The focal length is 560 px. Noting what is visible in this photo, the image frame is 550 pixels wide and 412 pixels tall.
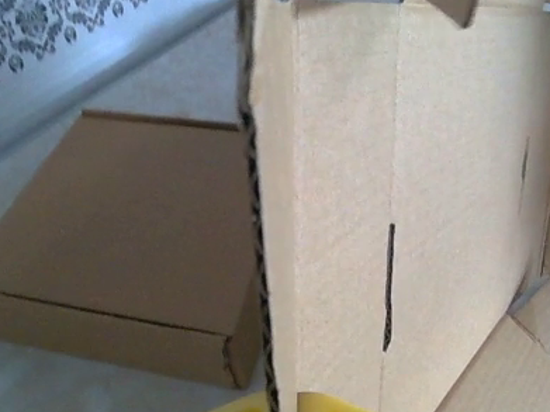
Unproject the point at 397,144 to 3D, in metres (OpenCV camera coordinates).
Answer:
(0.029, -0.015, 0.132)

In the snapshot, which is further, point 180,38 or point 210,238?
point 180,38

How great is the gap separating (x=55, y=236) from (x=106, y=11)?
0.302m

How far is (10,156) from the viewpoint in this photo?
17.64 inches

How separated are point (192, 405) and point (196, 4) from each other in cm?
47.5

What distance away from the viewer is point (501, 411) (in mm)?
239

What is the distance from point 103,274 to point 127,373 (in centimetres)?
5.9

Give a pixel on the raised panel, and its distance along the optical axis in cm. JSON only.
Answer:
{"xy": [457, 146], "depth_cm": 17.2}

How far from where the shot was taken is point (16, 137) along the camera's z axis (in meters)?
0.485

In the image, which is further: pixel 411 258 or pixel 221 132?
pixel 221 132

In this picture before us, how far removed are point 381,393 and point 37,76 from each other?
1.449 ft

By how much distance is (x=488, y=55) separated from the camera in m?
0.180

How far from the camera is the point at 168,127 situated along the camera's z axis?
36.4 cm

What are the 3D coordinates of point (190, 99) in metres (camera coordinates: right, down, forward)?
(-0.074, -0.094, 0.493)

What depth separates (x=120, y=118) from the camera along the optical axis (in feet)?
1.225

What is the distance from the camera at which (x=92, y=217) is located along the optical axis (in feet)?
1.026

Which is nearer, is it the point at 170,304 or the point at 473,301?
the point at 473,301

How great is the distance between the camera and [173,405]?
284 millimetres
